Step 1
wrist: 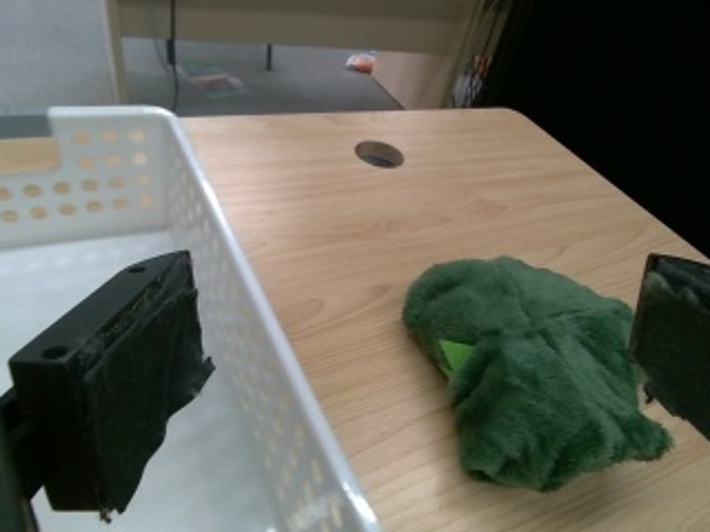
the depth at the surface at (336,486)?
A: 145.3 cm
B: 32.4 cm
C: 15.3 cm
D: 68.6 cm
C

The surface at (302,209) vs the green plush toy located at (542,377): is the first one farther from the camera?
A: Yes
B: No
A

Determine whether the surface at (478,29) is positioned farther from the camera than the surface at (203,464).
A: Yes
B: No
A

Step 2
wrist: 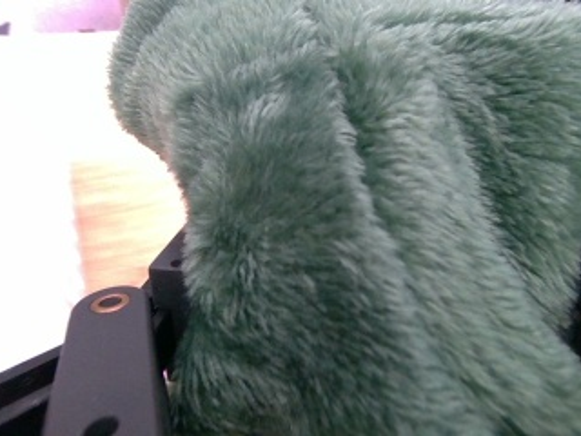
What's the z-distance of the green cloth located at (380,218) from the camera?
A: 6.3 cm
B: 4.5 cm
A

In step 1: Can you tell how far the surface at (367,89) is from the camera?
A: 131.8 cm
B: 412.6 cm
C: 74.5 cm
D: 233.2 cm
D

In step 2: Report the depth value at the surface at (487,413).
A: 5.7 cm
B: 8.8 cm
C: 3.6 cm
A

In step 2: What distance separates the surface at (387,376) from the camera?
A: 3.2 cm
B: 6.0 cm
B

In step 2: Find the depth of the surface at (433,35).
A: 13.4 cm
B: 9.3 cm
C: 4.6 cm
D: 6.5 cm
D

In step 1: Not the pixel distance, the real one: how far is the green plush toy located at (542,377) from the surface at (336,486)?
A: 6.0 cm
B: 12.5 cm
B

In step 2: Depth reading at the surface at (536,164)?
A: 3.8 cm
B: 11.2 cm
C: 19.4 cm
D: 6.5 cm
D

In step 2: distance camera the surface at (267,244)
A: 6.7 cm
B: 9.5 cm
A

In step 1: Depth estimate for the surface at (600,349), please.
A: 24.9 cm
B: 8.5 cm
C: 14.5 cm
A

